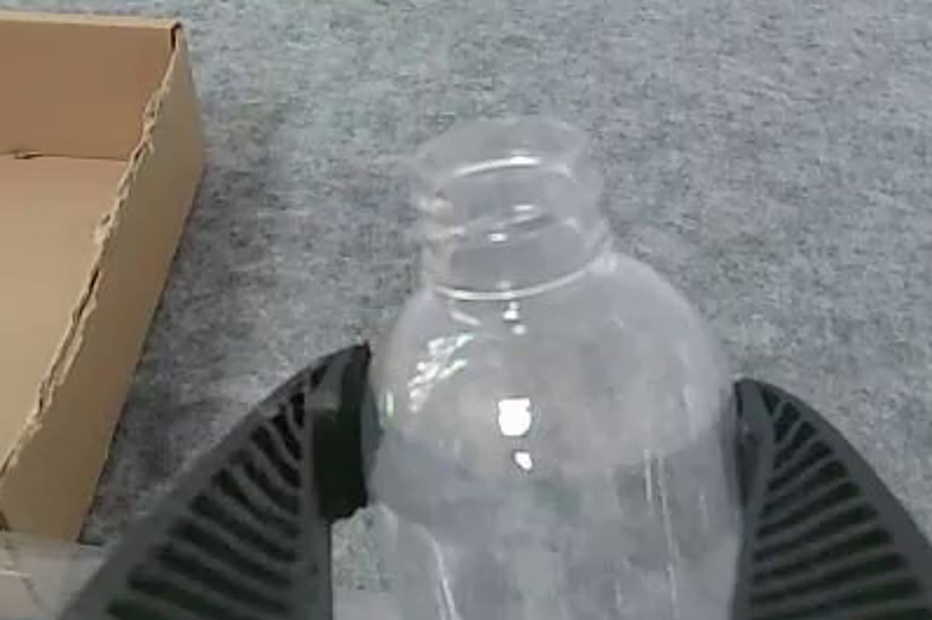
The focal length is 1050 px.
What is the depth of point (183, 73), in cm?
30.6
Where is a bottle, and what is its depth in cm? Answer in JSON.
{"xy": [556, 457], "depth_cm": 12.0}
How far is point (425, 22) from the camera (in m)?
0.402
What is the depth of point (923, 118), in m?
0.382
